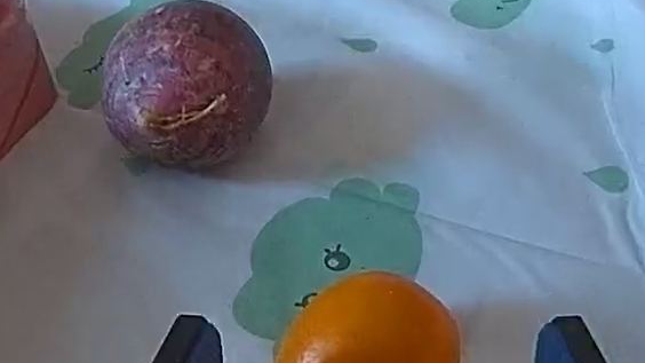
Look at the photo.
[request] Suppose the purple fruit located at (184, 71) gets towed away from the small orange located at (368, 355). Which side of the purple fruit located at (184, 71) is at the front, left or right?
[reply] Left
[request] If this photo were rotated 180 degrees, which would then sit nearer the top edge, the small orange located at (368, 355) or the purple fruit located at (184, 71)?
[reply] The small orange
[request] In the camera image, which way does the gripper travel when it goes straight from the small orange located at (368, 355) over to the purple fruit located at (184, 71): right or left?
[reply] Left
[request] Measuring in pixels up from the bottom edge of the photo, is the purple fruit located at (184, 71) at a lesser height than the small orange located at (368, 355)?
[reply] No
